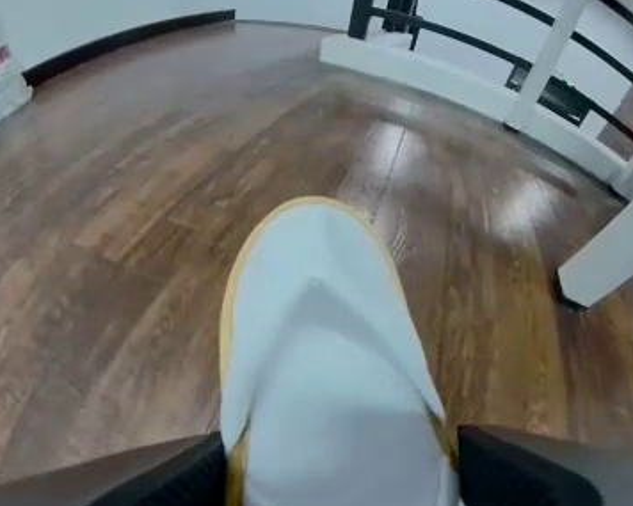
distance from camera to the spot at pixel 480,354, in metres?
0.226 m
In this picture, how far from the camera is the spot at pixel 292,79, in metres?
0.747 m
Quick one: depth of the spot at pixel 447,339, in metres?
0.235 m
